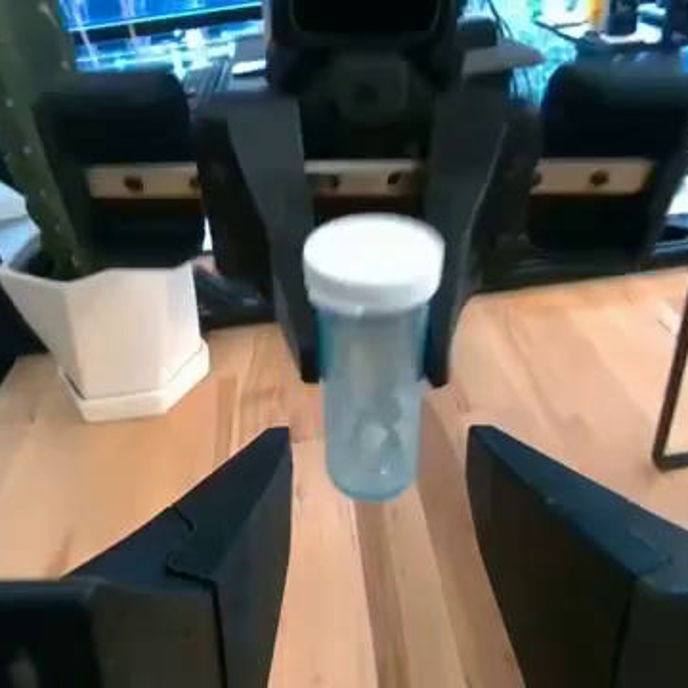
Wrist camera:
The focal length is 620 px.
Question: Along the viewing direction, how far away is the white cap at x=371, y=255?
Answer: Roughly 117 millimeters.

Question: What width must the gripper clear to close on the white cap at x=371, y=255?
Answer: Close to 26 millimeters.

